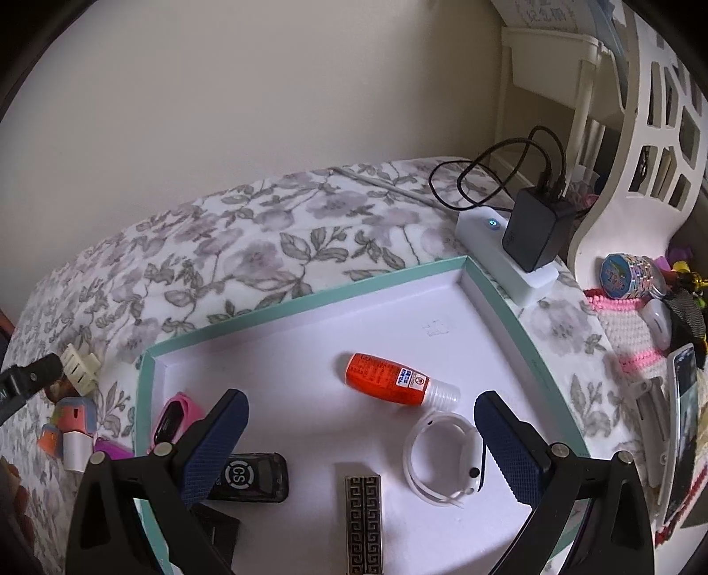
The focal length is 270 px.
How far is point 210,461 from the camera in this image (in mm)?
69

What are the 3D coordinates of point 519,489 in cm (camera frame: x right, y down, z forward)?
(5.2, 5.8, 6.3)

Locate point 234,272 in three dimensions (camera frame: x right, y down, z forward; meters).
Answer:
(-0.133, -0.042, 0.267)

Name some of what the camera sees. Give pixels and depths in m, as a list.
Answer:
- orange bottle (389, 384): 0.164 m
- teal-rimmed tray (499, 296): 0.189 m

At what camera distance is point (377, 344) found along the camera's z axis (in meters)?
0.20

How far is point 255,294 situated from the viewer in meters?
0.24

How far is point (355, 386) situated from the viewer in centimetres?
17.0

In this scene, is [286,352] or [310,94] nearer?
[286,352]

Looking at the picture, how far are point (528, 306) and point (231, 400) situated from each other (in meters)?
0.24

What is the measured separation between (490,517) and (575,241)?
0.29 meters

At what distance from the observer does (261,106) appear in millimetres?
326

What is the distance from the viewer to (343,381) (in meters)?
0.19

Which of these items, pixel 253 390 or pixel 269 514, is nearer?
pixel 269 514

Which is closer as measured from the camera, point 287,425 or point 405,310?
point 287,425

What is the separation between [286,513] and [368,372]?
4.34 inches

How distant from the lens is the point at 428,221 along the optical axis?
0.962ft

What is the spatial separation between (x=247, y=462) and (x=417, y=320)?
0.16 metres

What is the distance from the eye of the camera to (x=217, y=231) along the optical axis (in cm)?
32.0
